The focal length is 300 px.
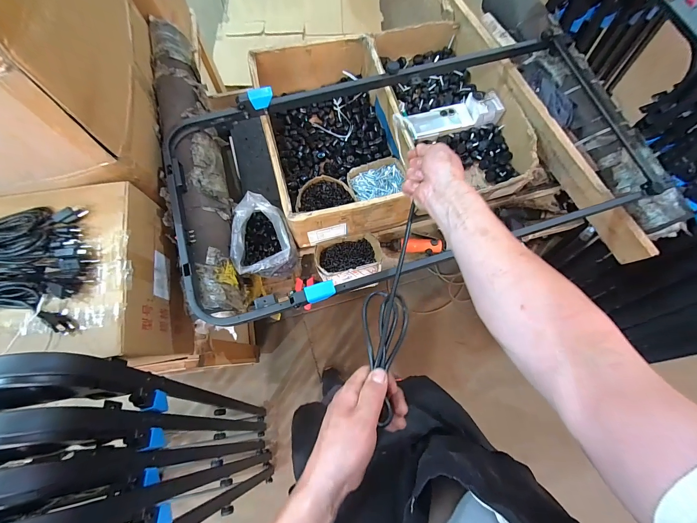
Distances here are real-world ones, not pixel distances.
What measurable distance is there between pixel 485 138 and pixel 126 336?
1026 millimetres

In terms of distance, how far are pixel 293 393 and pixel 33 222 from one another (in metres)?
1.087

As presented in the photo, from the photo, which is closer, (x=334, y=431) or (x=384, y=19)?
(x=334, y=431)

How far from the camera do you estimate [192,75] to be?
79.9 centimetres

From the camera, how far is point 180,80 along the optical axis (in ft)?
2.503

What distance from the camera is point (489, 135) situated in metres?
0.906

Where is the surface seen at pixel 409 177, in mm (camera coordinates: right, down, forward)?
(99, -138, 485)

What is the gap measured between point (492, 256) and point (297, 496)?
1.102 feet

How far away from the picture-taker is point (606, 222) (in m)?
0.766

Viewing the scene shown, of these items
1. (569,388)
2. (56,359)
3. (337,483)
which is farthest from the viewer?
(56,359)

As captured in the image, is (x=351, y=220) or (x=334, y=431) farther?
(x=351, y=220)

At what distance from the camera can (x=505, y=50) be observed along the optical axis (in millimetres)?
858

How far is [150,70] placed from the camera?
0.765 meters

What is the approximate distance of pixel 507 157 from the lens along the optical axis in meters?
0.889

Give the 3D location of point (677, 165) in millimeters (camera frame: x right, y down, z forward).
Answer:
(836, -244, 757)

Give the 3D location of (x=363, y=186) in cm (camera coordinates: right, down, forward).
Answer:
(4.2, -20.9, 82.4)

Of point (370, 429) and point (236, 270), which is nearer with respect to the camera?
point (370, 429)

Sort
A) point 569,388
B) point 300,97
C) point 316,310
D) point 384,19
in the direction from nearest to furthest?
point 569,388, point 300,97, point 316,310, point 384,19

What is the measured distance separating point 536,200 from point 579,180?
0.188 metres

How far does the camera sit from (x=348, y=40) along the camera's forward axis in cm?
84.9

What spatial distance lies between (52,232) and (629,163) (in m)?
1.274

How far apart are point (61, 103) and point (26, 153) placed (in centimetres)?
13.0

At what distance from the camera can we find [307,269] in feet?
2.772
